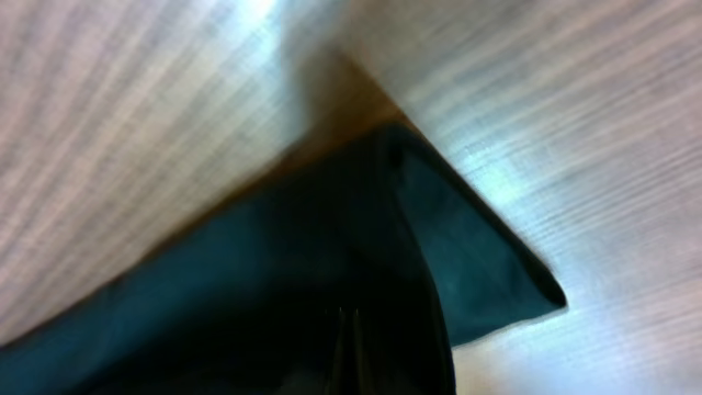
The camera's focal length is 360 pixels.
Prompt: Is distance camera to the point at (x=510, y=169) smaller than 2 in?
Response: No.

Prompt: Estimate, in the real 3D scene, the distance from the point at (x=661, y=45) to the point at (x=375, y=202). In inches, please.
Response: 4.2

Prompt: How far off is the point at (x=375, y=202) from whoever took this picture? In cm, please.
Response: 14.7

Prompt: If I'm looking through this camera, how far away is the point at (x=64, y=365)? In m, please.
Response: 0.215

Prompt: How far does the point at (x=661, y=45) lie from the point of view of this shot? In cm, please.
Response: 11.2

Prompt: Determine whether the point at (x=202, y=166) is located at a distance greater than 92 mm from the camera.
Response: Yes.

